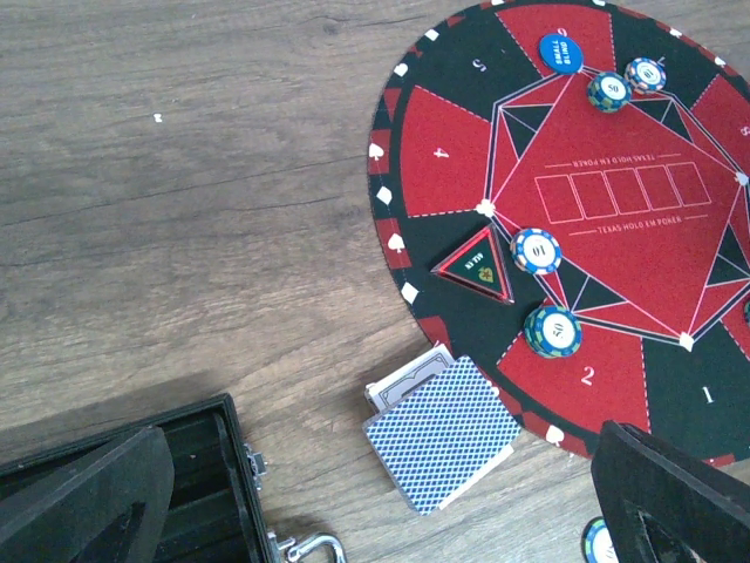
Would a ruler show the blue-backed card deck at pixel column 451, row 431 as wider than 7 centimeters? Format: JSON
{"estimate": true}
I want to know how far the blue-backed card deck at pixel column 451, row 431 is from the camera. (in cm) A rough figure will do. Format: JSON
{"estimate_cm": 29}
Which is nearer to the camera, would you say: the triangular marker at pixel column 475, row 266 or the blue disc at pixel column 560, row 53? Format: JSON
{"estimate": "triangular marker"}
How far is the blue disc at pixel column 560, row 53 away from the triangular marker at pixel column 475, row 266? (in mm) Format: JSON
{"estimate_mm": 265}
